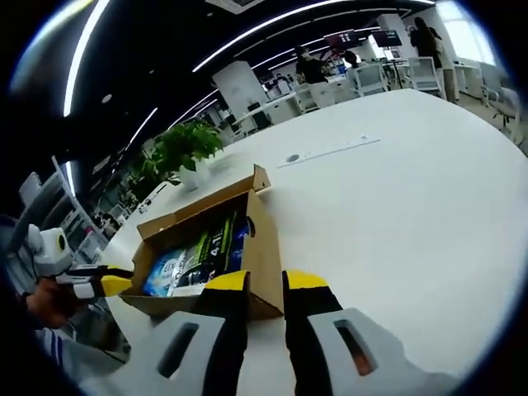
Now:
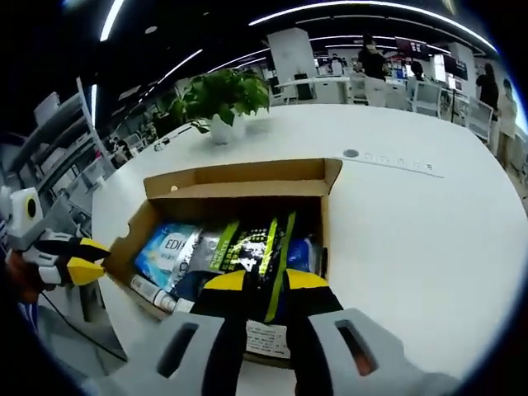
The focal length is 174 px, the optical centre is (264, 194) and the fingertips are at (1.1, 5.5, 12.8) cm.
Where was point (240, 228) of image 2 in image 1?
[208, 238]
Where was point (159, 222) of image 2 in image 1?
[156, 257]
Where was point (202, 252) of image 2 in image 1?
[187, 262]
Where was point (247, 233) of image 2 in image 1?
[212, 240]
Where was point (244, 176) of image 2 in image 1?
[207, 204]
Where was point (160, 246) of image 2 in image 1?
[161, 273]
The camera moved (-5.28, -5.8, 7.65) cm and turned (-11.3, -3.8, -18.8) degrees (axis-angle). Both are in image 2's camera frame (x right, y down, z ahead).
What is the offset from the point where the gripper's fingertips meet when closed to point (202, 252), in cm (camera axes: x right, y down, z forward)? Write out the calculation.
In image 1: (187, 262)
Lens distortion: large, but it has little effect on this depth
With the camera's turn undone = (187, 262) rotated by (11.3, 3.8, 18.8) degrees = (192, 200)
Shift in y = 200 - 252 = -52 px
Pixels from centre = 200 - 194 = 6 px
Depth = (focal length * move down - pixels from centre * move ahead) / shift = (174 * (-5.8) - 6 * 7.65) / (-52) = (-1009.2 - 45.9) / (-52) = -1055.1 / (-52) = 20.3 cm
Right of the camera ≈ -8.0 cm
Down from the camera ≈ 7.4 cm
From the fingertips = (right, down, depth) - fingertips = (-8.0, 7.4, 20.3) - (1.1, 5.5, 12.8) = (-9.1, 1.9, 7.5) cm
If I closed now, would that point be between the fingertips? no
